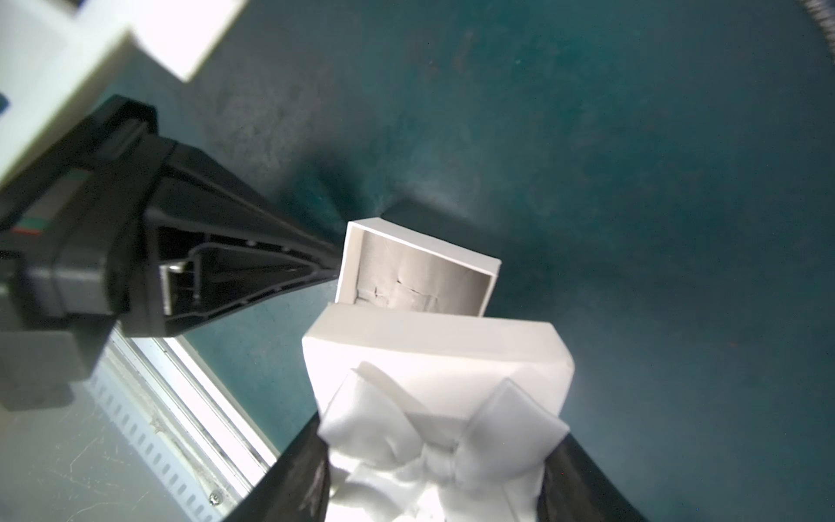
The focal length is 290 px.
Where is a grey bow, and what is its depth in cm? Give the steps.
Pixel: (485, 470)
Opposite edges: (328, 444), (547, 455)
Span in pixels = sqrt((547 - 328)**2 + (455 - 444)**2) = 219 px
Actual span ~ 5.4 cm
Distance from the camera = focal length * actual span / span in pixels = 290 * 5.4 / 219 = 7.2 cm
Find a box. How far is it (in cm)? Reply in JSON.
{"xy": [404, 270], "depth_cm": 15.8}
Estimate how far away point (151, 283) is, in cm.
11.1
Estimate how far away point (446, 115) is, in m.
0.15
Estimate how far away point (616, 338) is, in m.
0.14
